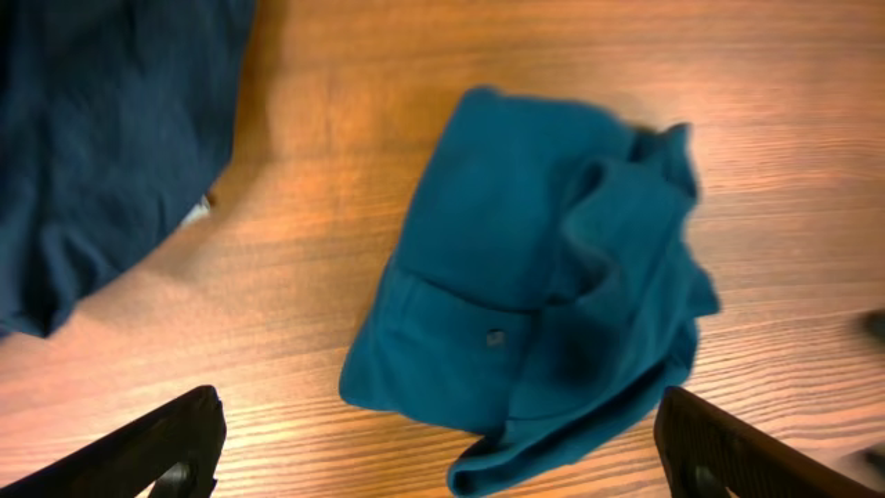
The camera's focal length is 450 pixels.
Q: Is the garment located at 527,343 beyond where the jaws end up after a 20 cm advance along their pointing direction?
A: No.
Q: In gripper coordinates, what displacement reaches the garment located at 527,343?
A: Right 5.4 cm, then down 10.8 cm, then forward 16.1 cm.
